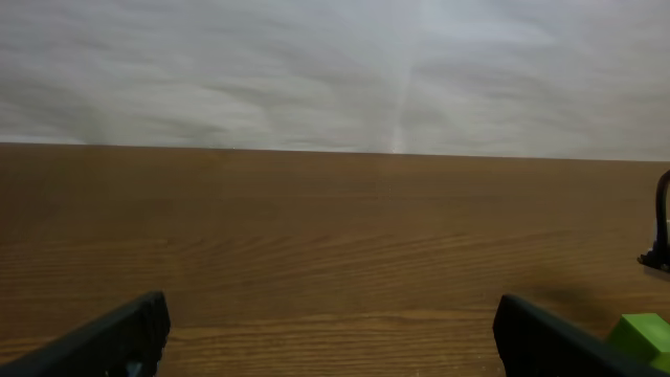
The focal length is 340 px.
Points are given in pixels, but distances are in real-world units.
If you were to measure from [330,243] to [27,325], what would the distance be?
0.291 meters

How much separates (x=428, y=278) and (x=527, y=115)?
0.503 m

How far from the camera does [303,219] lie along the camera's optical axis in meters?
0.454

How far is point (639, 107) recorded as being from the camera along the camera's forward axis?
729mm

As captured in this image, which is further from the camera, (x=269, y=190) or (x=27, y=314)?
(x=269, y=190)

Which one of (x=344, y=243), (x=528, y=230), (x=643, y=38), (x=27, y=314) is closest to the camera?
(x=27, y=314)

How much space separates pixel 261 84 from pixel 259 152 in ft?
0.404

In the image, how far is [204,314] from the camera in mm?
306

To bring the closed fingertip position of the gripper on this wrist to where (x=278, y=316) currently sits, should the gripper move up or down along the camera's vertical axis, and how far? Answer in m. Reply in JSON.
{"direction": "down", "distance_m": 0.082}

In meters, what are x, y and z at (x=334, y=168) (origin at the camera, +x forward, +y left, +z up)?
(0.605, -0.012, 0.038)

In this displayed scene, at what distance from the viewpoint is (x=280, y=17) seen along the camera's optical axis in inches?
21.08

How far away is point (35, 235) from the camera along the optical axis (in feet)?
1.231

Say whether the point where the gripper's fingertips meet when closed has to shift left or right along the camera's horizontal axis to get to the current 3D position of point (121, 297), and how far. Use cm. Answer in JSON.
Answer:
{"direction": "left", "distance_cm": 19.2}

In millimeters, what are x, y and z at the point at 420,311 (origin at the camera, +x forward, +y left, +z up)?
(334, -92, -121)

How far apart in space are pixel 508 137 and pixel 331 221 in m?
0.482

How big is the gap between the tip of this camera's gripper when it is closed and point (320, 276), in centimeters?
27.2

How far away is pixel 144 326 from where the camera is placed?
0.292ft

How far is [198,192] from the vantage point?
48.7 cm

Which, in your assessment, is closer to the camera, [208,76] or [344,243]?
[344,243]

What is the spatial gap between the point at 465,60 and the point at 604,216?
35.1 centimetres

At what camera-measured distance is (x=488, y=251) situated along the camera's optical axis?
0.433 meters

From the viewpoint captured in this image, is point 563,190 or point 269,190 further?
point 563,190

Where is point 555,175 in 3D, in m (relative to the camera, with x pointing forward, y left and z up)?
(0.678, -0.459, 0.028)

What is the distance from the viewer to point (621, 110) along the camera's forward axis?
2.384ft

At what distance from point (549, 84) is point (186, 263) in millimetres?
721

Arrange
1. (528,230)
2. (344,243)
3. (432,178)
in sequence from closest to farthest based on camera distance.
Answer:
(344,243)
(528,230)
(432,178)

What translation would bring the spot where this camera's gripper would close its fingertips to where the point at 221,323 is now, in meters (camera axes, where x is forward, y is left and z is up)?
(0.205, 0.095, -0.083)
